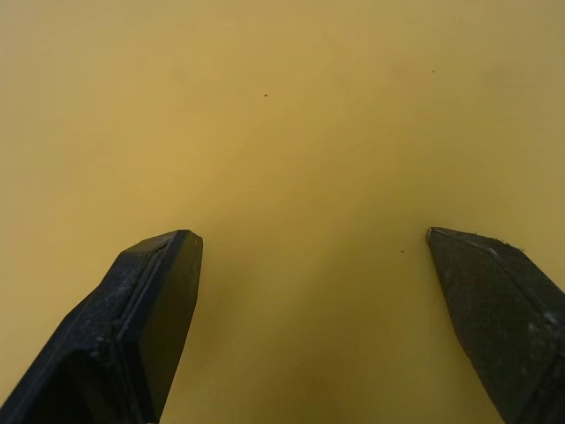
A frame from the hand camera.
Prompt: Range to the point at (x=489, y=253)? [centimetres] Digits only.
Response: 7.2

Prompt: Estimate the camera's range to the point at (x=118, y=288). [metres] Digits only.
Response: 0.066

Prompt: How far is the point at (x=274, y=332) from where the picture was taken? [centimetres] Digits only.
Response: 9.2

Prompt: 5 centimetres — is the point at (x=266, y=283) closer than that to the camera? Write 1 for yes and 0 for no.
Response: 0

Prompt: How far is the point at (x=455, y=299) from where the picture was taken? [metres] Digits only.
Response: 0.086

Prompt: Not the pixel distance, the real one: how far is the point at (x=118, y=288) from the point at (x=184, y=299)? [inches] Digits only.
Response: 0.7

